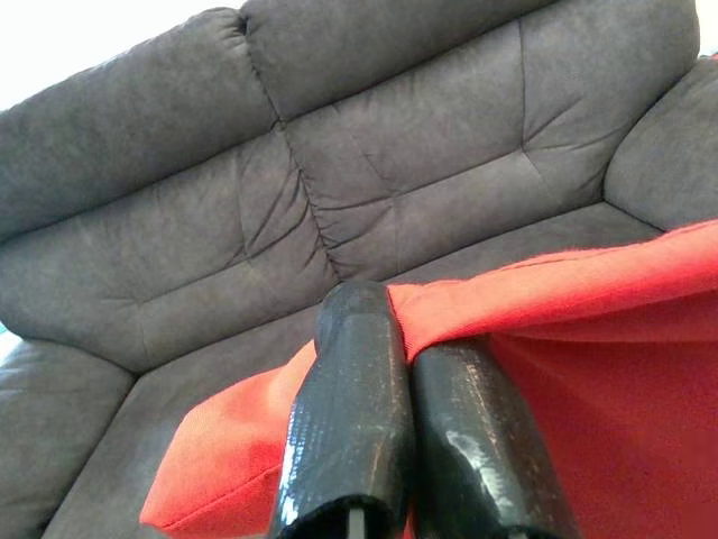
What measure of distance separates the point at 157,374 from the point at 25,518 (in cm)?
28.0

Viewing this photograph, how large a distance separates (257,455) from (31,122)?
34.92 inches

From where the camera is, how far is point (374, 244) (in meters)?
0.805

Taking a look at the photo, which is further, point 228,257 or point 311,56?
point 228,257

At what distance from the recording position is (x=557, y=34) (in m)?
0.707

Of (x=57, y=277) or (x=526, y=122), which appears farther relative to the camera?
(x=57, y=277)

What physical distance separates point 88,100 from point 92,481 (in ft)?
1.932

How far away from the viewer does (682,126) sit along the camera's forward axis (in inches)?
25.39

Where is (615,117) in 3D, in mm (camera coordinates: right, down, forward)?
(400, -237, 718)

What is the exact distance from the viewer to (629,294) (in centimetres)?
6.8

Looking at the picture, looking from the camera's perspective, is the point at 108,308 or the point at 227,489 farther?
the point at 108,308

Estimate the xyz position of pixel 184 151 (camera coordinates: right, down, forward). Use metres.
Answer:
(-0.307, -0.201, 0.788)

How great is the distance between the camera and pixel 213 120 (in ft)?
2.513

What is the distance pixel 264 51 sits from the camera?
73.3 cm

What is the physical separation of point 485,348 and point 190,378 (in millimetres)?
796

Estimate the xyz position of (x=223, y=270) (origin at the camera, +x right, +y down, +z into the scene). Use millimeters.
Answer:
(-251, 5, 828)

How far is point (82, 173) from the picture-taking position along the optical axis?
30.85 inches

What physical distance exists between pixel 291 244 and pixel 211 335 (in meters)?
0.226

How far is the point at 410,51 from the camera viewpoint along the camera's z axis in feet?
2.374

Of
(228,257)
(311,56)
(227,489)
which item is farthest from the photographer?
(228,257)

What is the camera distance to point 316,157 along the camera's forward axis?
2.591 feet

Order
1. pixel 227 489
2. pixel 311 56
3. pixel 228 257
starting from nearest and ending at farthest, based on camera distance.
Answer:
pixel 227 489 → pixel 311 56 → pixel 228 257

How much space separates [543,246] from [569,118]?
0.213 metres
